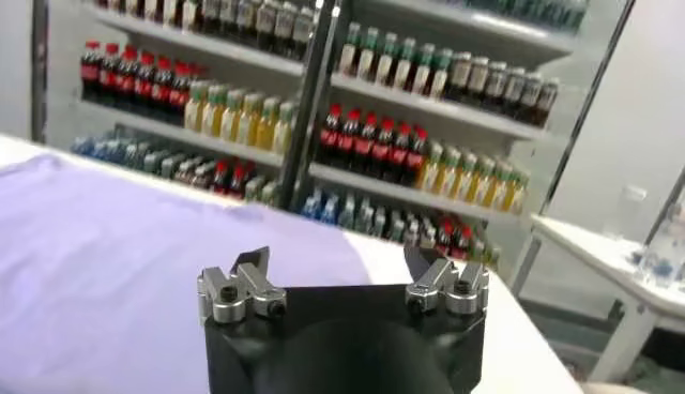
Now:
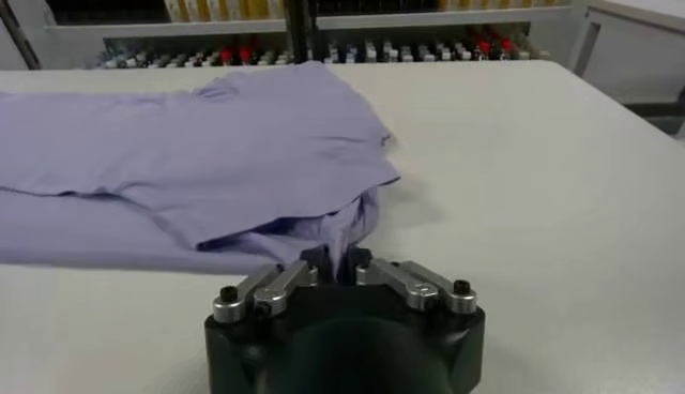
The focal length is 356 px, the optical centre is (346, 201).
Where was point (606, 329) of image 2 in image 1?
out of view
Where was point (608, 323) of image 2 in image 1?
out of view
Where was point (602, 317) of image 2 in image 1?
out of view
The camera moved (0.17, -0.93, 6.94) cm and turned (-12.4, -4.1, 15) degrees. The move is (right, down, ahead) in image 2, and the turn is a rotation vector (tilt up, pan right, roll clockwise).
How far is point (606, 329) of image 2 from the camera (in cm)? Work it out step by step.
In image 1: out of view, so can't triangulate
Depth by eye ≈ 18.9 cm
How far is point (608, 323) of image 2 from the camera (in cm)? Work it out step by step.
In image 1: out of view, so can't triangulate
Depth by eye ≈ 19.1 cm
